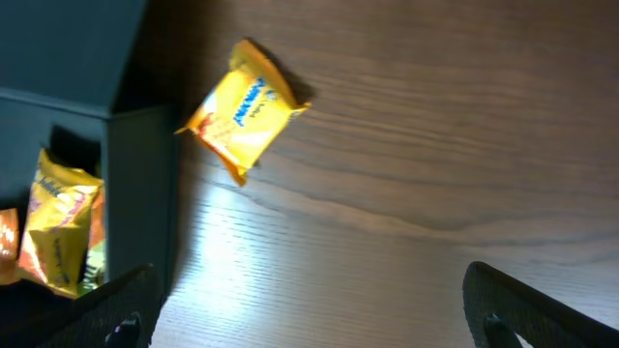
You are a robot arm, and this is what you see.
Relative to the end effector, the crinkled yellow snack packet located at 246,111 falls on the left.
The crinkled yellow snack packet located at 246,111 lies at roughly 20.5 cm from the camera.
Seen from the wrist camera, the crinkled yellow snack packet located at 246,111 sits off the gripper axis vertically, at 2.2 cm up.
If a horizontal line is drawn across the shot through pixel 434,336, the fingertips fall above it.
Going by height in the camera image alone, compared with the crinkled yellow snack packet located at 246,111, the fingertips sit lower.
